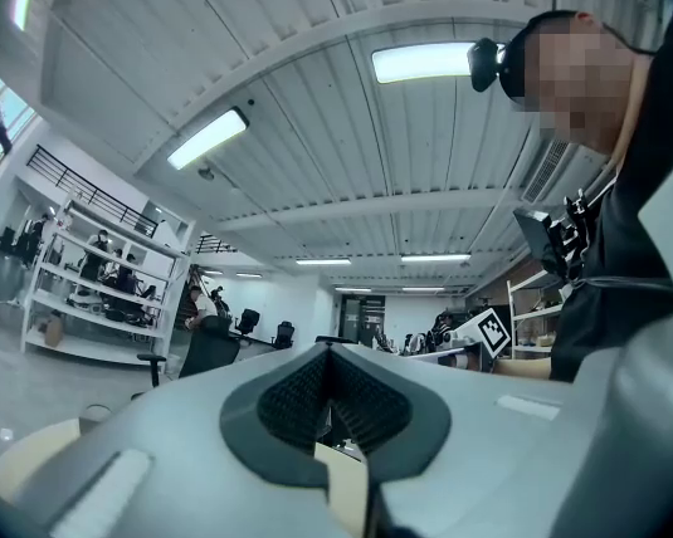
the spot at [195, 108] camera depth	104 centimetres
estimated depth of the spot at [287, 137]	160 centimetres
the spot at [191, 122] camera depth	124 centimetres
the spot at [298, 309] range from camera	527 centimetres
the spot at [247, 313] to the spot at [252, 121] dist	544 centimetres
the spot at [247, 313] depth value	558 centimetres
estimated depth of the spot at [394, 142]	155 centimetres
